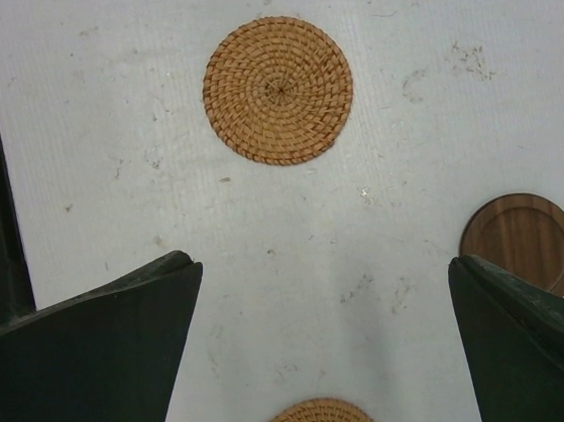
What's the depth to the spot at (354, 1)? Reply in plain English. -> Close to 31.7 centimetres.
The spot at (262, 3) is how far from the camera? Reply in plain English. -> The depth is 32.3 centimetres.
camera to the spot at (407, 136) distance pls
Reply in plain English. -> The depth is 31.5 centimetres.
When you look at this photo, can you tell me which of the two, the spot at (464, 292) or the spot at (414, 12), is positioned farther away from the camera that took it? Reply in plain English. -> It would be the spot at (414, 12).
Could you figure out which of the spot at (142, 345) and the spot at (236, 81) is farther away? Reply in plain English. -> The farther one is the spot at (236, 81).
Give the 3D distance separating the spot at (464, 292) and the spot at (142, 345). Reply in plain English. -> Looks like 9.3 centimetres.
